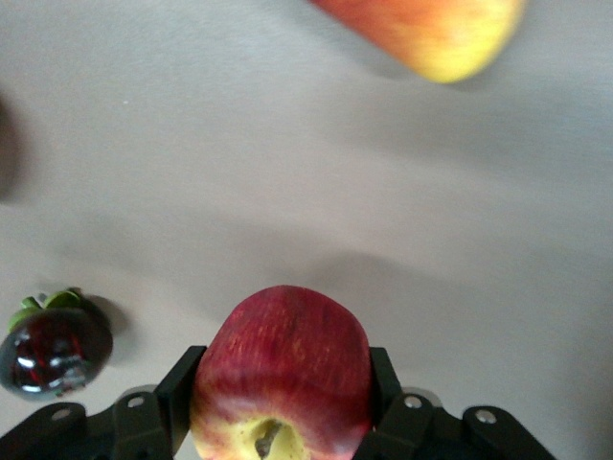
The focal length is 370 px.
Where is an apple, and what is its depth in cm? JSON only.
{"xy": [283, 379], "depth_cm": 11.4}
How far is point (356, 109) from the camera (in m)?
0.174
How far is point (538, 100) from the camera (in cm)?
15.9
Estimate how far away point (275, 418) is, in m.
0.117
